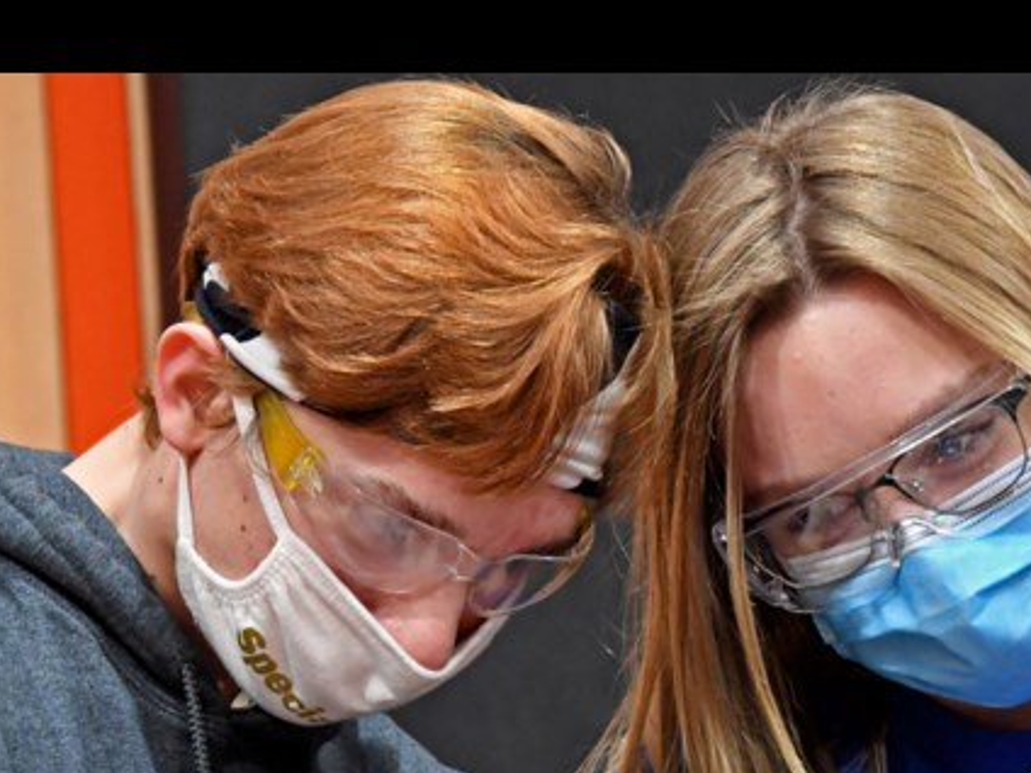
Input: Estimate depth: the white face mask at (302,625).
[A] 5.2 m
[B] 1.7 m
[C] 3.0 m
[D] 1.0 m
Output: B
